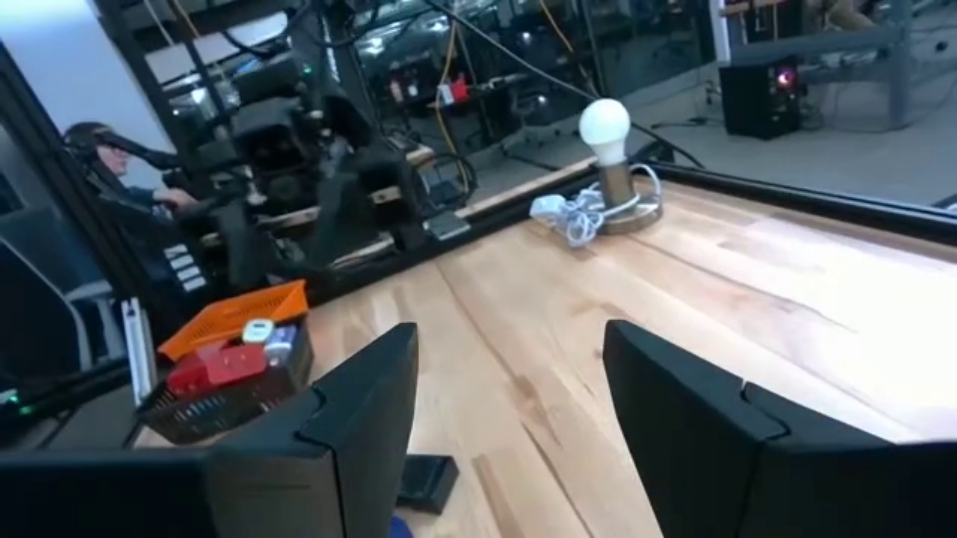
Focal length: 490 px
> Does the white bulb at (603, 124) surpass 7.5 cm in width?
no
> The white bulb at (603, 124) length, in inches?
3.1 in
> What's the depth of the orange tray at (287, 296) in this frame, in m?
0.629 m
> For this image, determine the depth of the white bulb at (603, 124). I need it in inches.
22.9 in
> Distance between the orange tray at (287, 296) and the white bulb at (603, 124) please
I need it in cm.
44.8 cm
